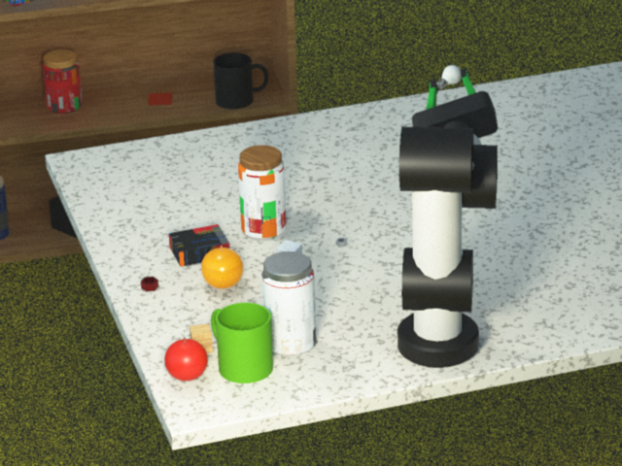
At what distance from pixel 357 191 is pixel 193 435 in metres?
0.774

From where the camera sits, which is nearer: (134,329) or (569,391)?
(134,329)

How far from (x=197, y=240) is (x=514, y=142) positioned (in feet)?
2.239

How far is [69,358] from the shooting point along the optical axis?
4.823 meters

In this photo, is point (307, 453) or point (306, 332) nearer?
point (306, 332)

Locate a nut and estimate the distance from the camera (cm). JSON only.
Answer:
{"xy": [150, 283], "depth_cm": 373.9}

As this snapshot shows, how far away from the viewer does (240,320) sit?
3537 mm

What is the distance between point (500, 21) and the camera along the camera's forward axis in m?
6.257

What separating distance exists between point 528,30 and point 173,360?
293.8 cm

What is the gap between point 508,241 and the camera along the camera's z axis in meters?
3.856

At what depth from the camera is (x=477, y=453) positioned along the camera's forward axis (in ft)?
14.693

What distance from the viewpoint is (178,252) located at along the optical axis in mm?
3806

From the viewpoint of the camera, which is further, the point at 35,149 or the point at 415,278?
the point at 35,149

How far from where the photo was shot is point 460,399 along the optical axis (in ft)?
15.245

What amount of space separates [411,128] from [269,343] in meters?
0.407

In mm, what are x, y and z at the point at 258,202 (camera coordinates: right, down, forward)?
(-89, -52, 3844)

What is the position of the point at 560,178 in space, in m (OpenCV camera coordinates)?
(0.442, -0.097, 4.046)

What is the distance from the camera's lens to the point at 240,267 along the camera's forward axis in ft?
12.219

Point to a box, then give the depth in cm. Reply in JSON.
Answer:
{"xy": [196, 244], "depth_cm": 381.8}
